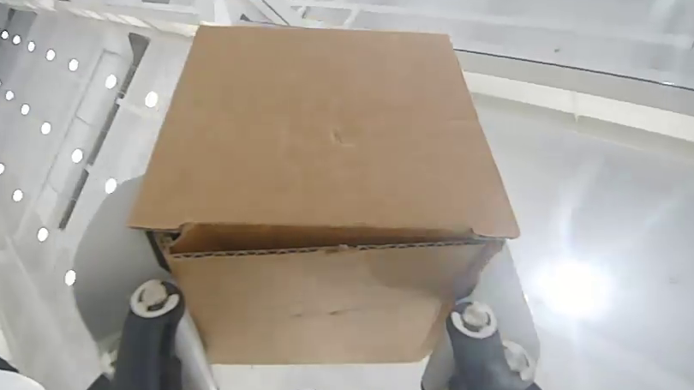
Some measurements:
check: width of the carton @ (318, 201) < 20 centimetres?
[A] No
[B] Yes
[B] Yes
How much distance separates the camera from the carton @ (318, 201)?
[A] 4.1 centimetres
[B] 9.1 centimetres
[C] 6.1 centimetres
[B] 9.1 centimetres
